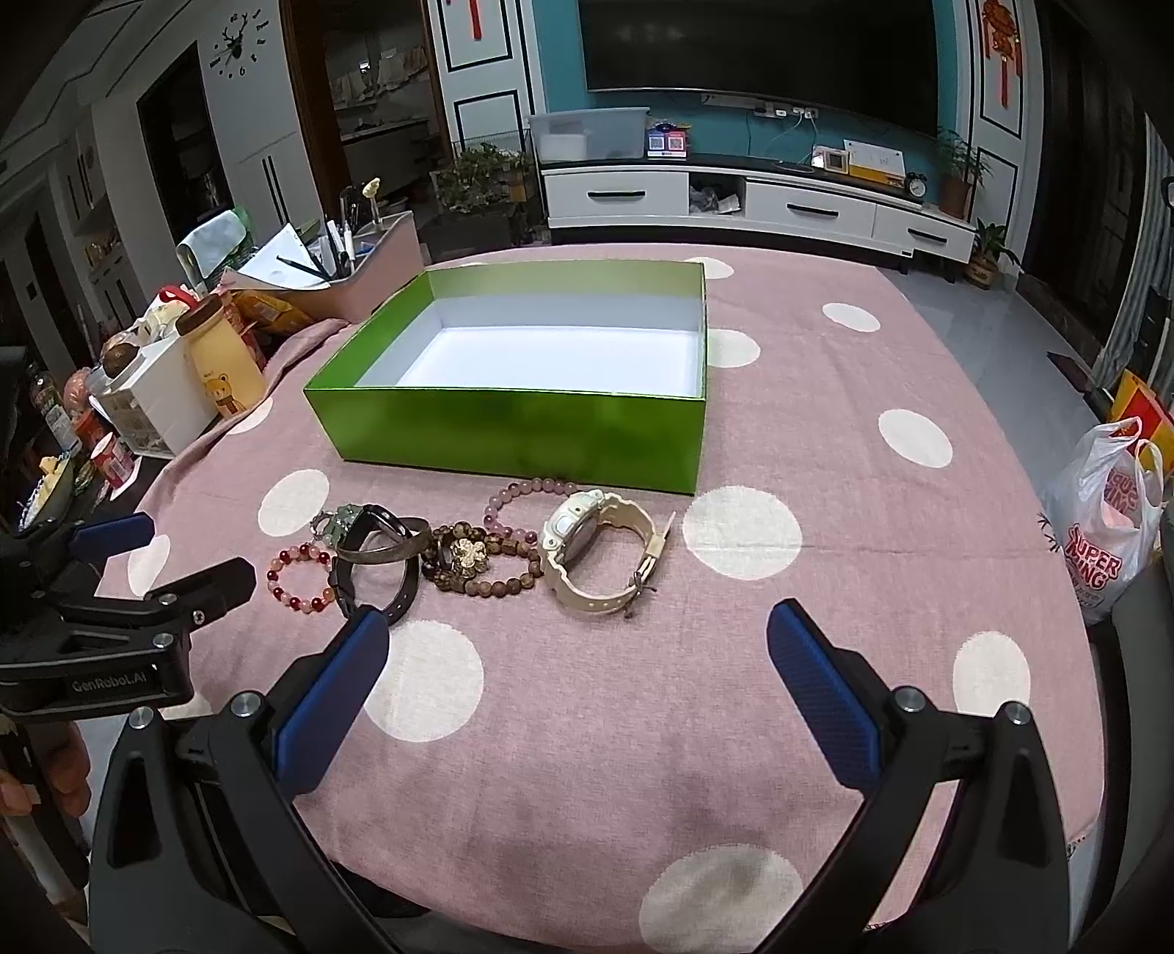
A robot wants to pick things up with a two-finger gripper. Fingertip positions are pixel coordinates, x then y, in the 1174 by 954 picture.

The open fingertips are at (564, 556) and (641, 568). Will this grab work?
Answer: No

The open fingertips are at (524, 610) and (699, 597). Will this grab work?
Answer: No

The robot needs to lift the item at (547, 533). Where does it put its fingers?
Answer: [[524, 567], [690, 551]]

